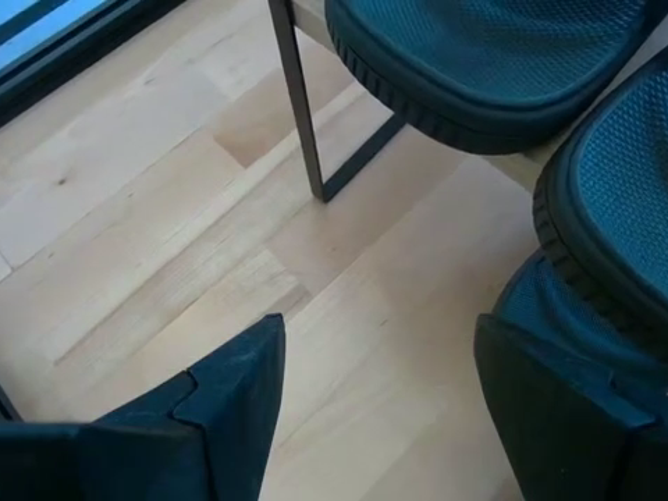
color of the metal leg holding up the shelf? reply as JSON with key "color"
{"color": "black"}

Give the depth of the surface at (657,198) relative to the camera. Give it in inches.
4 in.

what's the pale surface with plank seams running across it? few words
wooden floor

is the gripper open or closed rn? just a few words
open

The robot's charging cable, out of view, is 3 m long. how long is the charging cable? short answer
3 m

